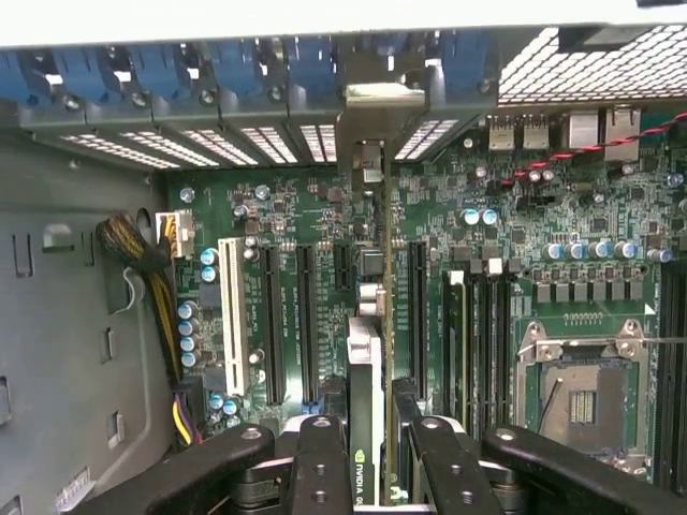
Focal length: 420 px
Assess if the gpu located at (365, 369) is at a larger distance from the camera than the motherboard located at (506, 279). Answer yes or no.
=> No.
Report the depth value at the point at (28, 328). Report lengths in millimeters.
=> It's about 138 mm away.
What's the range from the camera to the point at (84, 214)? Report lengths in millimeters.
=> Around 170 mm.
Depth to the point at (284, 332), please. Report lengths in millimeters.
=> Somewhere near 242 mm.
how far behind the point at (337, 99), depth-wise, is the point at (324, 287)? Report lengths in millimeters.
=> The gap is 114 mm.
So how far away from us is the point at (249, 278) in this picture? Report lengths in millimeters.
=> About 239 mm from the camera.
